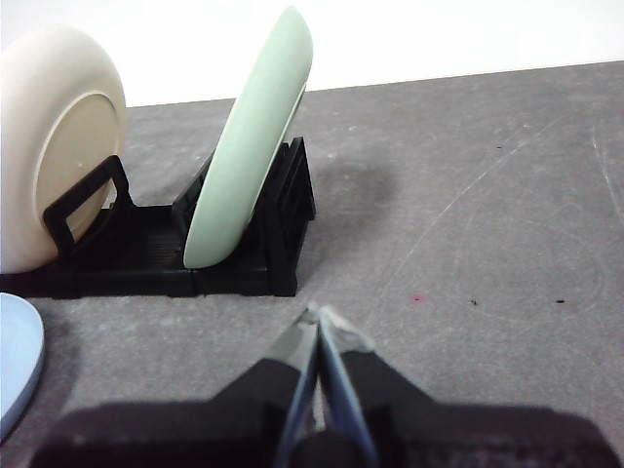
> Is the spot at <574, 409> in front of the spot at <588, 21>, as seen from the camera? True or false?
true
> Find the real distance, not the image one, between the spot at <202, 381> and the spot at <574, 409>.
8.1 in
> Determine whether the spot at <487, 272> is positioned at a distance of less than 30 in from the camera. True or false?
true
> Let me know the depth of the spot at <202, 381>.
10.7 in
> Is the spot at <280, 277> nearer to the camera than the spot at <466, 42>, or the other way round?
the spot at <280, 277>
